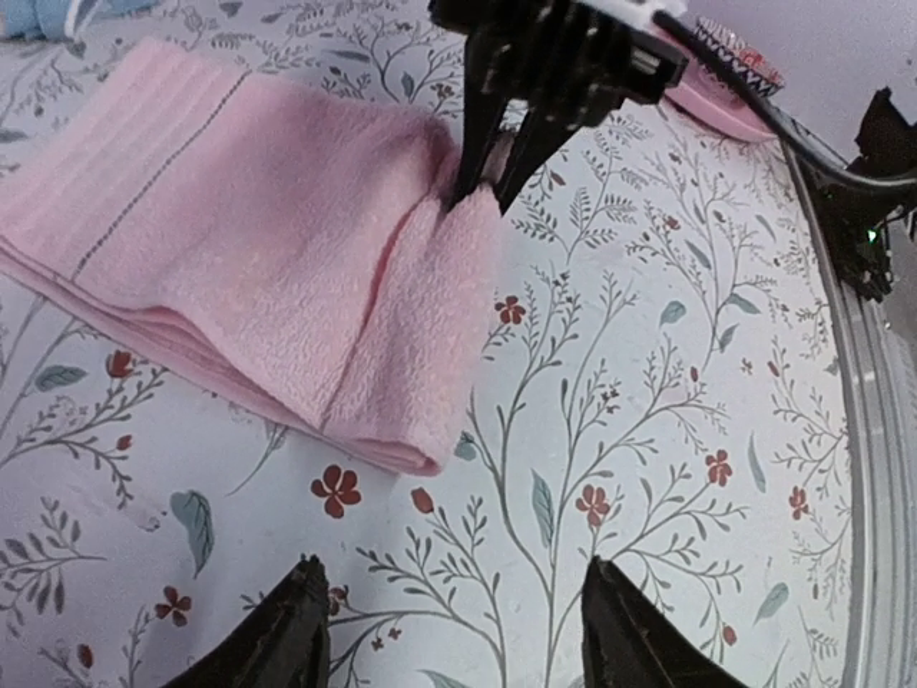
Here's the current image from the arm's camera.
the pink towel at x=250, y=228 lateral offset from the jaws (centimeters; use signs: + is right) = -8.3
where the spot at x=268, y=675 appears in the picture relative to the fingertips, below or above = below
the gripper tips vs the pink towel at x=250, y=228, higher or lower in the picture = lower
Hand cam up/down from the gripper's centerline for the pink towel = up
